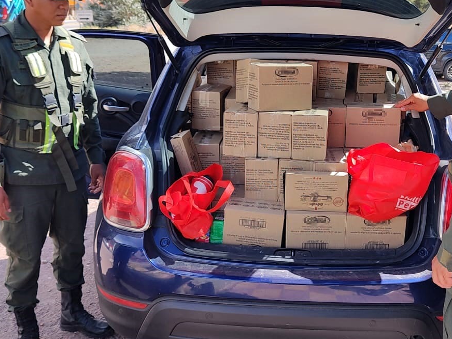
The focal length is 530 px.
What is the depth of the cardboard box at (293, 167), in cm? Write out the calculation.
Opposite edges: (284, 159), (284, 206)
True size ≈ 22.6 cm
Apparent size = 206 − 159 = 47 px
Depth = focal length × true size ÷ apparent size = 530 × 22.6 ÷ 47 = 254.9 cm
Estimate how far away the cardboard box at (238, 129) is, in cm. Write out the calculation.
Opposite edges: (242, 106), (242, 158)
True size ≈ 25.3 cm
Apparent size = 158 − 106 = 52 px
Depth = focal length × true size ÷ apparent size = 530 × 25.3 ÷ 52 = 257.9 cm
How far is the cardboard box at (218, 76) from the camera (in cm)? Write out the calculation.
Opposite edges: (228, 60), (228, 89)
True size ≈ 17.5 cm
Apparent size = 89 − 60 = 29 px
Depth = focal length × true size ÷ apparent size = 530 × 17.5 ÷ 29 = 319.8 cm
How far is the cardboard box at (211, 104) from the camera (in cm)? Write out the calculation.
Opposite edges: (208, 84), (208, 131)
True size ≈ 25.8 cm
Apparent size = 131 − 84 = 47 px
Depth = focal length × true size ÷ apparent size = 530 × 25.8 ÷ 47 = 290.9 cm
